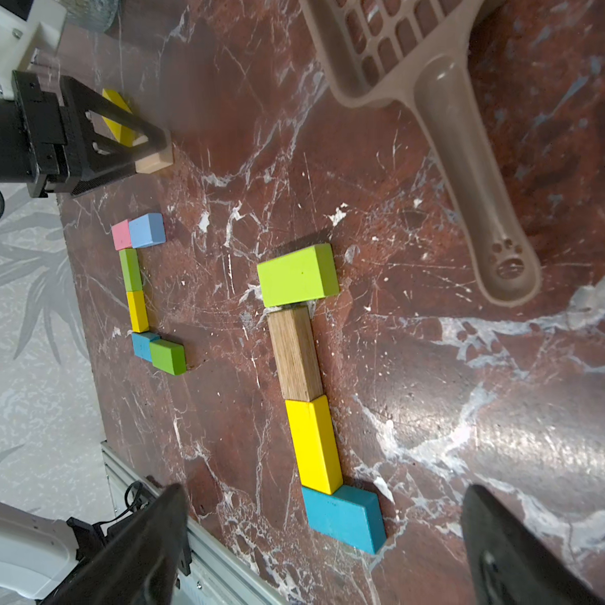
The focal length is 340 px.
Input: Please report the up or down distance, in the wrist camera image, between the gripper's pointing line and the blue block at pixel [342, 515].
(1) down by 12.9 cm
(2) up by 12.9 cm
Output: 1
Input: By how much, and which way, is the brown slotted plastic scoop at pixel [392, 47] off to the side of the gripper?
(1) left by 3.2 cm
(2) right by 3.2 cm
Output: 2
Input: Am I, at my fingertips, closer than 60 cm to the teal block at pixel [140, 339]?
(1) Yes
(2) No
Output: 1
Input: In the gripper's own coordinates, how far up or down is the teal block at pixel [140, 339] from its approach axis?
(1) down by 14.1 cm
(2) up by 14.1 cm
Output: 1
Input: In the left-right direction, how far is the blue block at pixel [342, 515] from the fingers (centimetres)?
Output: right by 1.1 cm
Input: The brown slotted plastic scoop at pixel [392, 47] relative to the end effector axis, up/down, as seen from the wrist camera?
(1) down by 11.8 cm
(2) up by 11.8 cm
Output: 2
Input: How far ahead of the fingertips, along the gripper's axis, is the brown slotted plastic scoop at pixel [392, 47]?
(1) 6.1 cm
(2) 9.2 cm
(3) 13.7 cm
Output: 3
